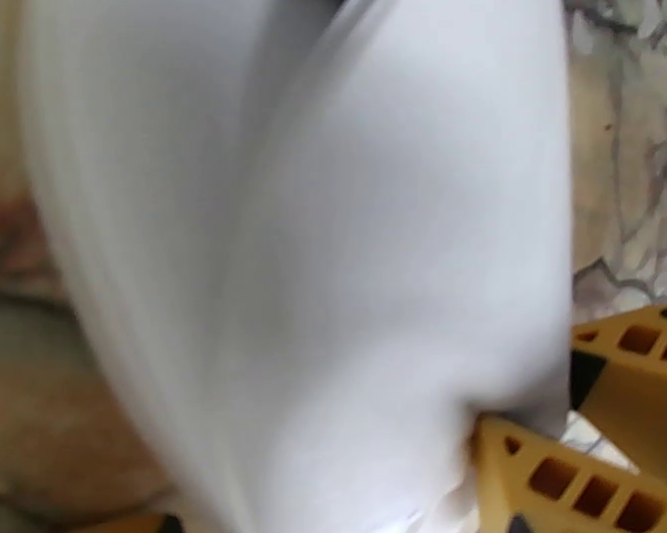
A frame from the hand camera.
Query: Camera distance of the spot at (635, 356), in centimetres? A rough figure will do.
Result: 16
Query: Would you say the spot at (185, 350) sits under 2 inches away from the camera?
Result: No.
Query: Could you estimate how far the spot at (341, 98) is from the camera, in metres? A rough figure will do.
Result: 0.09
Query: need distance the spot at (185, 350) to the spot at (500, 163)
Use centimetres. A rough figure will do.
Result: 6
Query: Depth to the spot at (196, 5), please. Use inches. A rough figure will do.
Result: 3
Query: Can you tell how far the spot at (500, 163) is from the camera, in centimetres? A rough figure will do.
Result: 11
